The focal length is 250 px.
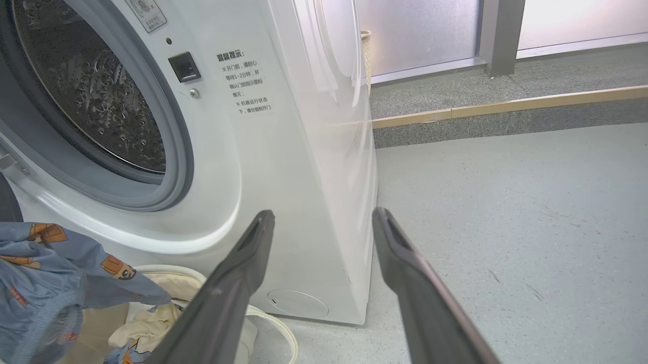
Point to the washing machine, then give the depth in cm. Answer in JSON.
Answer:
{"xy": [283, 166], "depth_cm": 23.7}

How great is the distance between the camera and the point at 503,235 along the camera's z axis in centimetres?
54.7

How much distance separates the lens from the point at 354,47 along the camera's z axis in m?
0.446

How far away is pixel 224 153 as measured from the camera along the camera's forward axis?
0.265 metres

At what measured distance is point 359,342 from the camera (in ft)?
1.443

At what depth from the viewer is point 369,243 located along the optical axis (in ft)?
1.703

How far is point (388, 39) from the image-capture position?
1.040 m

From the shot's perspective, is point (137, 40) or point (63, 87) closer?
point (137, 40)

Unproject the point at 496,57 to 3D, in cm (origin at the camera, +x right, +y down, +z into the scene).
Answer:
(63.0, -45.0, 88.1)

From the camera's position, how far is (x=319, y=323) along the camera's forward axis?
0.480m

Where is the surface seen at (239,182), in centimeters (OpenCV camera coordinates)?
(-9.5, 0.2, 28.4)

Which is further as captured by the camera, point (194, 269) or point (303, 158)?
point (194, 269)

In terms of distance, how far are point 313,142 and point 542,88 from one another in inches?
36.26

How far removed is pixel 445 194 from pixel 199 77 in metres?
0.657

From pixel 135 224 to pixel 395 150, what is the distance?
0.777 meters

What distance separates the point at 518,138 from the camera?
79.1cm

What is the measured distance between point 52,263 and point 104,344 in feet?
0.920

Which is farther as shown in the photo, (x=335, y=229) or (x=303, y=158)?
(x=335, y=229)
